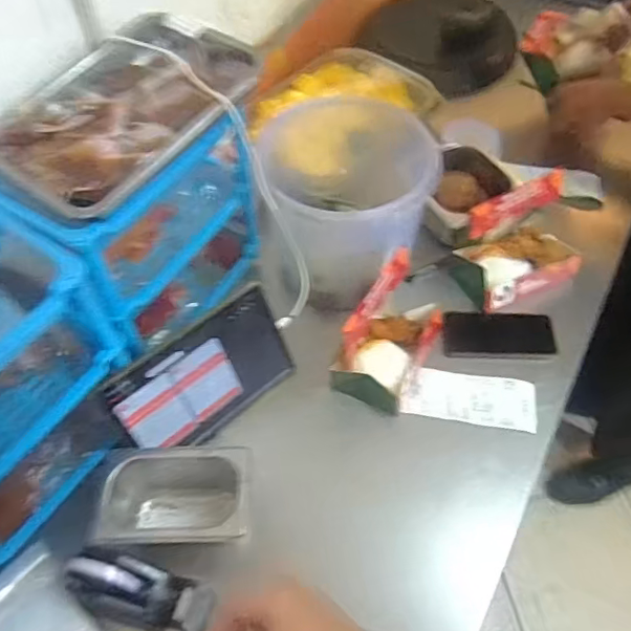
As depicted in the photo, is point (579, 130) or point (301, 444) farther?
point (579, 130)

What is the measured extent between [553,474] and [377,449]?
0.940m

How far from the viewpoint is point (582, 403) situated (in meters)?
1.458

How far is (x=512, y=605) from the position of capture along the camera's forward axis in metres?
1.446

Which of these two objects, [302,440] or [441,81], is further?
[441,81]

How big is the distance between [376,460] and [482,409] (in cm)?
16.6

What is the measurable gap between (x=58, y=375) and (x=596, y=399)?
122.7 cm

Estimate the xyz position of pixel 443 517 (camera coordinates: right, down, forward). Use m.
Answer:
(0.174, 0.273, 0.801)

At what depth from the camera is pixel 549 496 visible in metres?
1.579

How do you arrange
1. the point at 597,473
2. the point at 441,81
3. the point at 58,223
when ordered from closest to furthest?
the point at 58,223 < the point at 441,81 < the point at 597,473

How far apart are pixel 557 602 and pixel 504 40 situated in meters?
1.311

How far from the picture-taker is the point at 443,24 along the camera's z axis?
127.5 cm

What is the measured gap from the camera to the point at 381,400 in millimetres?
849

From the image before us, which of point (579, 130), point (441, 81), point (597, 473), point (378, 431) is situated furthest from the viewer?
point (597, 473)

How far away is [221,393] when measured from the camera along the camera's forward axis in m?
0.814

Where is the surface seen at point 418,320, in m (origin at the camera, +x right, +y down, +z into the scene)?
(0.152, 0.007, 0.874)

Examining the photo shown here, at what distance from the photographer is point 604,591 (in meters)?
1.466

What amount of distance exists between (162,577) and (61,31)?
689mm

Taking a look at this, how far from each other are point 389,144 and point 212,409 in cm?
58.6

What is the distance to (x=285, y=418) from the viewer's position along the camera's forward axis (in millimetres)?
860

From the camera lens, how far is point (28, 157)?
65.9cm

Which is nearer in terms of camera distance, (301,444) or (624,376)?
(301,444)

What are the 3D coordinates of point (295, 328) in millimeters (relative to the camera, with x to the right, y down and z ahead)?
(-30, 19, 855)
